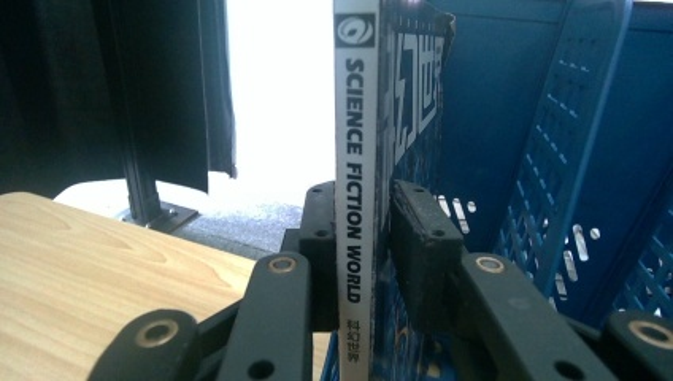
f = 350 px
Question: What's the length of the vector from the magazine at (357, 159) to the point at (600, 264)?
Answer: ~25.5 centimetres

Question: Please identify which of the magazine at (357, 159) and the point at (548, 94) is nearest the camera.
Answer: The magazine at (357, 159)

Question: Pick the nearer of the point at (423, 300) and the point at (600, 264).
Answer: The point at (423, 300)

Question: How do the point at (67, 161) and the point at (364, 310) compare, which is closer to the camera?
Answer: The point at (364, 310)

